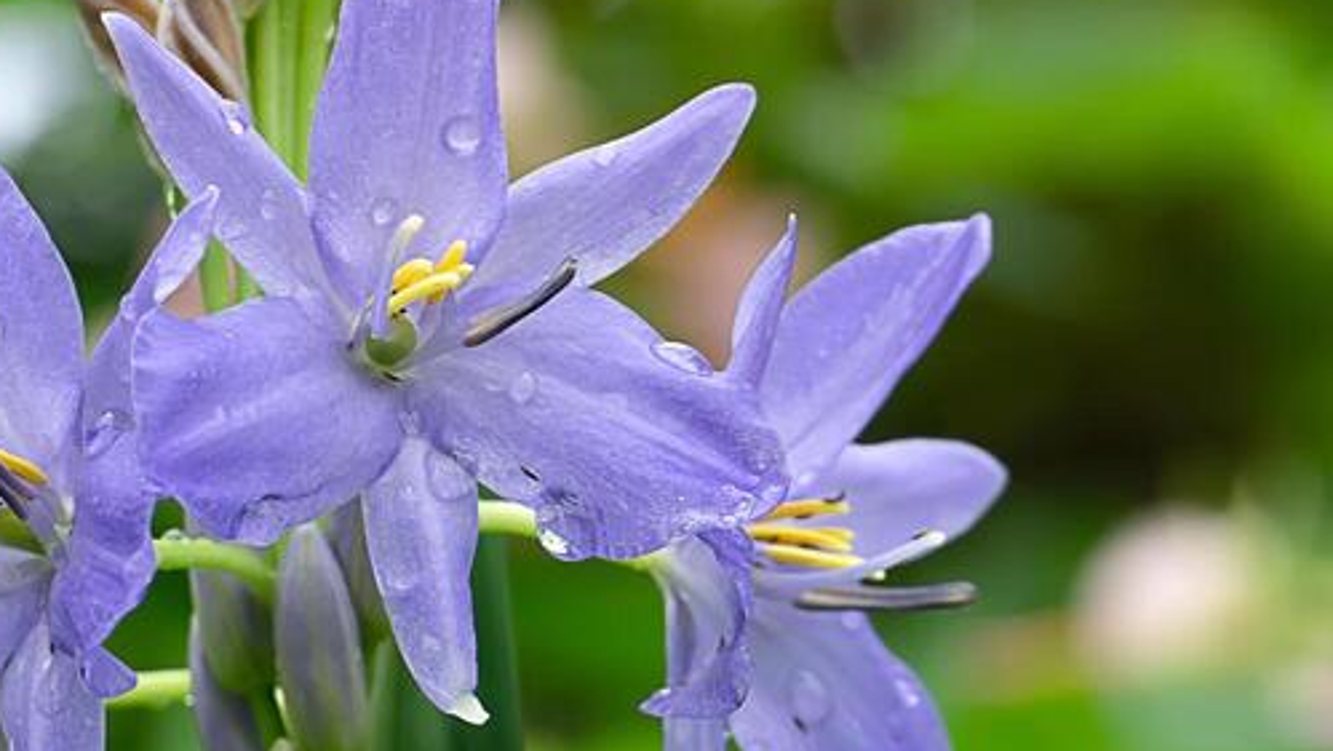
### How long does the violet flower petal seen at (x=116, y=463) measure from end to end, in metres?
0.028 metres

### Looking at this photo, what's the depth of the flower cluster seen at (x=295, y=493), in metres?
0.251 metres

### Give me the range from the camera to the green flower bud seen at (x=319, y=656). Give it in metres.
0.263 metres

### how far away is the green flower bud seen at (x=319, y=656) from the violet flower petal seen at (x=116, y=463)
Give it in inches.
0.7 inches

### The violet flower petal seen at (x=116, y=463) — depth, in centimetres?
25.4 centimetres

